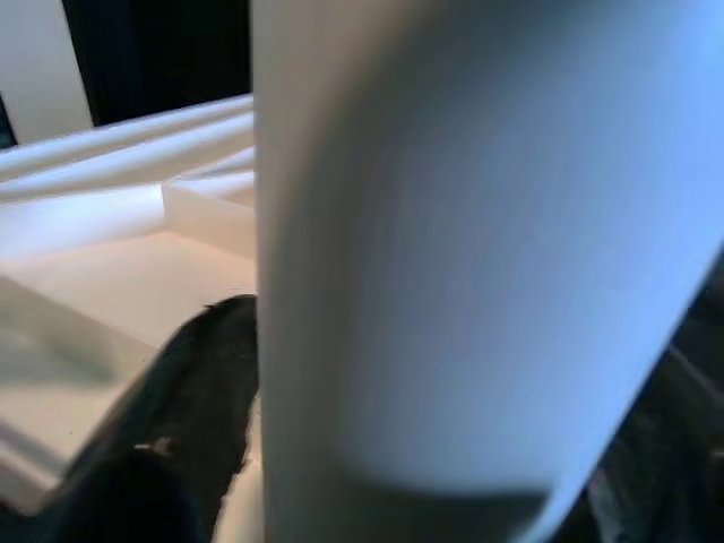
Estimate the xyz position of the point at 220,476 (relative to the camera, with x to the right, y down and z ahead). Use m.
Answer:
(-0.020, 0.030, 0.064)

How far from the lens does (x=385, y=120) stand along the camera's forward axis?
0.141ft

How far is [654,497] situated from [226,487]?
0.058 metres

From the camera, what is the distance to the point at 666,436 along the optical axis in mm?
60

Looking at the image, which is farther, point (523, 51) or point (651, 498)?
point (651, 498)

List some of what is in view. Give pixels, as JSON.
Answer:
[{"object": "leg", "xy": [474, 249]}]

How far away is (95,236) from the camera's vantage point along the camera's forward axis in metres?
0.269

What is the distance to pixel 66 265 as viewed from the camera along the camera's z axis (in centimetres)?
23.8

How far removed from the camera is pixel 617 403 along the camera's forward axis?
0.061 m

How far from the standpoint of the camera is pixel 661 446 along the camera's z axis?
0.060m

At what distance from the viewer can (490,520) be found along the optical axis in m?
0.062

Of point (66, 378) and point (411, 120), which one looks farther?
point (66, 378)

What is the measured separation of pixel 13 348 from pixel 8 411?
0.035 meters

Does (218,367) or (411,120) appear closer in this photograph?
(411,120)

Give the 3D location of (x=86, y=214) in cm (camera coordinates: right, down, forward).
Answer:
(-16.8, -3.0, 27.4)

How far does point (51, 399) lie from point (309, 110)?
0.484ft

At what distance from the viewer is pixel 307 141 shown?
4.8cm
